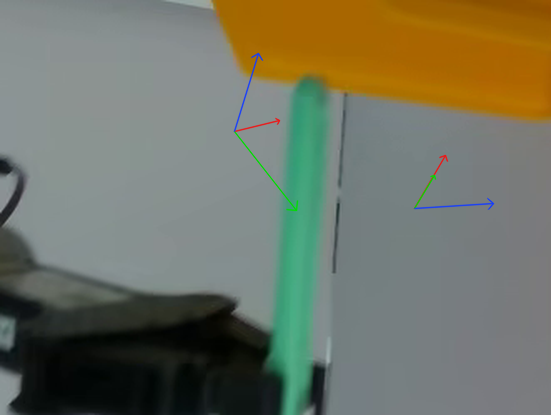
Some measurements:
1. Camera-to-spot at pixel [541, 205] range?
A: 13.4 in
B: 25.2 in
B
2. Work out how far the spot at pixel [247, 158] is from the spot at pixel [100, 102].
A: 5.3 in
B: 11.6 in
A
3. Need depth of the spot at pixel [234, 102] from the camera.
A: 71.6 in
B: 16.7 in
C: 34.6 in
C
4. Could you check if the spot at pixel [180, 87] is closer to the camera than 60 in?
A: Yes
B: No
A
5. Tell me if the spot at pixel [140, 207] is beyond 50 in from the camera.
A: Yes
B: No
B
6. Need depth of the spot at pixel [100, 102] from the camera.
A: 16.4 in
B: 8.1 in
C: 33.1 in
C
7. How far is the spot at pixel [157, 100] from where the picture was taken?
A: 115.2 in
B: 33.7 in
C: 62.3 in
B
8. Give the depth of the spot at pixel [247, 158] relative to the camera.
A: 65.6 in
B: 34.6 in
B
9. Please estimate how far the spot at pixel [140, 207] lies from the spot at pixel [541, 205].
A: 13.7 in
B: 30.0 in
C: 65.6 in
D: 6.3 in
A
